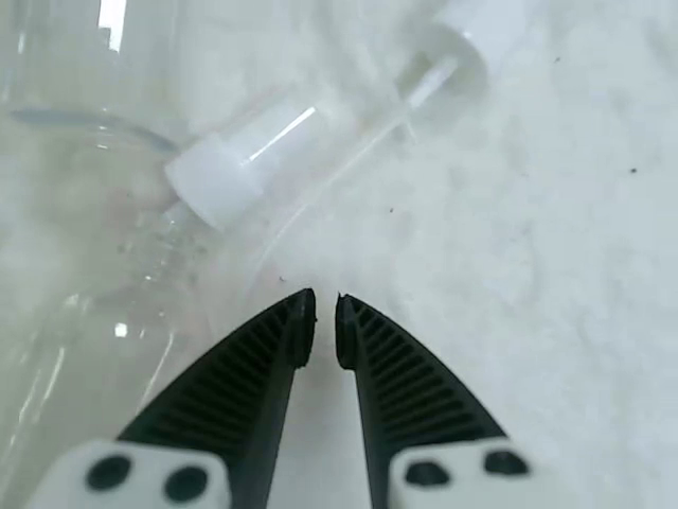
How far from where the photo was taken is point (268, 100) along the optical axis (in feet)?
0.477

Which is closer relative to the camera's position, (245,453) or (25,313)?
(245,453)

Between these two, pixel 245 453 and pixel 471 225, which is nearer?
pixel 245 453

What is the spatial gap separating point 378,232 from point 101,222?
86mm

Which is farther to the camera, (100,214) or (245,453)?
(100,214)

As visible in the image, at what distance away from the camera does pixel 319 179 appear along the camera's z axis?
0.144m

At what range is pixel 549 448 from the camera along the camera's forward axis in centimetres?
13.5

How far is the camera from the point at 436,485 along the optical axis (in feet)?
0.240

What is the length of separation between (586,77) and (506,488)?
0.121 metres

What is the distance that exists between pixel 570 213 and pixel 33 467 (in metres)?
0.176

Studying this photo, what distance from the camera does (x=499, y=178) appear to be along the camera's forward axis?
0.141 meters

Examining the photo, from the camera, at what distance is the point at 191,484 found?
2.74 inches

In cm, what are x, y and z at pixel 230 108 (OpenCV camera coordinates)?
(-3.6, -4.5, 14.7)

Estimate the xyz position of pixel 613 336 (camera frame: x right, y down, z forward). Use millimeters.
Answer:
(75, 23, 136)

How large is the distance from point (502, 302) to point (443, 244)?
0.024 meters

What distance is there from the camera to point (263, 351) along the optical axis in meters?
0.107

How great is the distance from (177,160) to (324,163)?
0.042m

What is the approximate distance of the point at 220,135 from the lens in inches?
5.15

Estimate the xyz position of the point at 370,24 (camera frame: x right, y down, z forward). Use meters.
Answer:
(0.007, -0.070, 0.147)

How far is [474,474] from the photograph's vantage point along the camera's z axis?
0.240ft

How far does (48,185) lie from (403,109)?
112 mm
